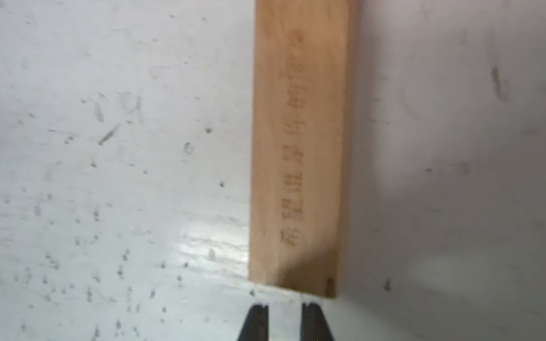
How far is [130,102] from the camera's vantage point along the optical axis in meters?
0.127

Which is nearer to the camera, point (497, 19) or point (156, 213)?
point (497, 19)

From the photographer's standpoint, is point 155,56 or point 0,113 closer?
point 155,56

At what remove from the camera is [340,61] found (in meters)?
0.088

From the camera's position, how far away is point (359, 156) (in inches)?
4.17

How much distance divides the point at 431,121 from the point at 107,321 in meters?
0.131

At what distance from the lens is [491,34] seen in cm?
8.8

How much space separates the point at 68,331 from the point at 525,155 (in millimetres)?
167

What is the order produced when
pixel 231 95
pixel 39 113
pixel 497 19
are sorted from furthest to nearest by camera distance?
pixel 39 113 > pixel 231 95 > pixel 497 19

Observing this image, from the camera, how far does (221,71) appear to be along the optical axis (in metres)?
0.114

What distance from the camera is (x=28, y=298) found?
0.162m

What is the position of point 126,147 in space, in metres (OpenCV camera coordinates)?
(-0.050, -0.008, 0.132)

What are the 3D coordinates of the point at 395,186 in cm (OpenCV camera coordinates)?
(3.4, 0.3, 10.4)

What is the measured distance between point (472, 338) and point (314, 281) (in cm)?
4.5

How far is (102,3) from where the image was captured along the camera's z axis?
123 mm

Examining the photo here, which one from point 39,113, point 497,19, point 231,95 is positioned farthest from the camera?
point 39,113

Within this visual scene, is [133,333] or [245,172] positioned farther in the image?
[133,333]

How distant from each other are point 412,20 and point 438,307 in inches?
2.86

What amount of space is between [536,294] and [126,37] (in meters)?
0.137

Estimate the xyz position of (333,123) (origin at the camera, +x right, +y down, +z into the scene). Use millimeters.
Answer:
(15, -11, 92)

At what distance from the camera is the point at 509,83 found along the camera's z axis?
3.53 inches

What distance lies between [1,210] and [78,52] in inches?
2.84

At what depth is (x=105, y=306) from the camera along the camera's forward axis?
14.9cm
